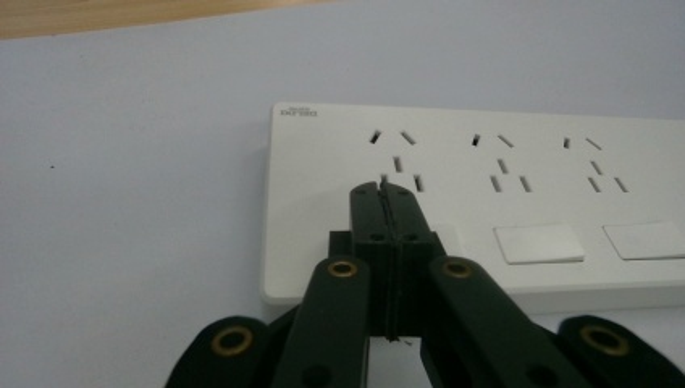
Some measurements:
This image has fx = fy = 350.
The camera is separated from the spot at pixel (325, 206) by 11.8 centimeters.
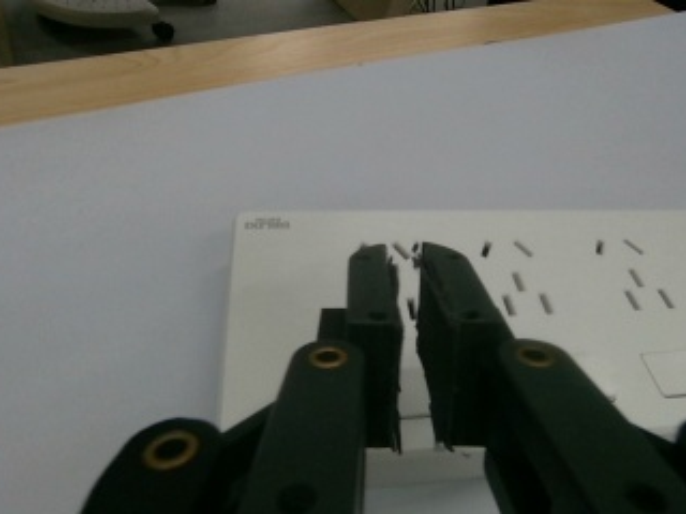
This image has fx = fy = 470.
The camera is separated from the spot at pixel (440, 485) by 13.3 centimeters.
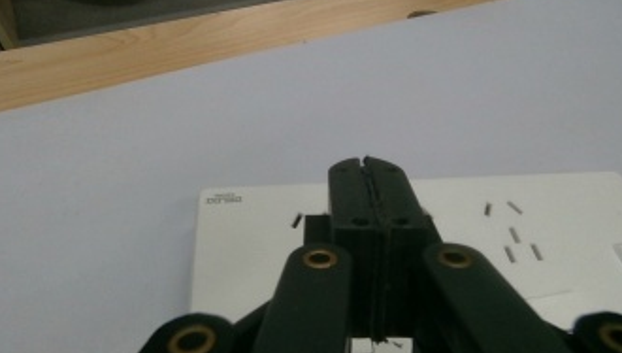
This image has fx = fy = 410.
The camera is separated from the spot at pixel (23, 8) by 143.0 centimeters.
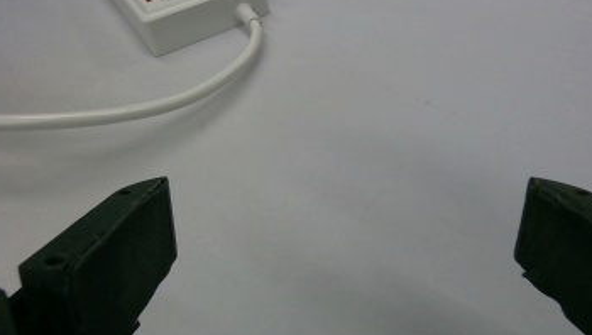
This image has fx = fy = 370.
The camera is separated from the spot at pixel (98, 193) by 16.9 centimeters.
